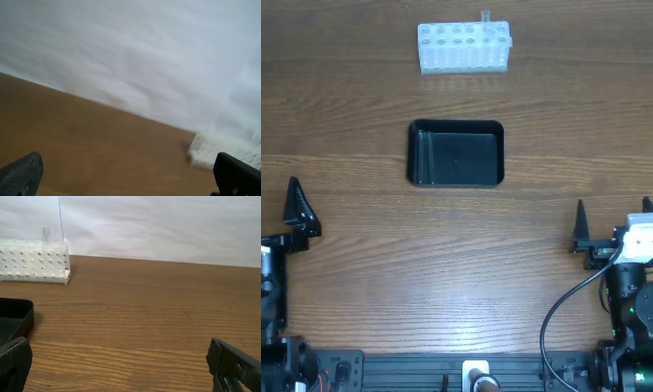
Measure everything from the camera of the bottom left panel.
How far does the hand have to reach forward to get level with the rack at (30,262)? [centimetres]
35.2
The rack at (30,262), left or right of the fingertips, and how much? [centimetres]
left by 22.3
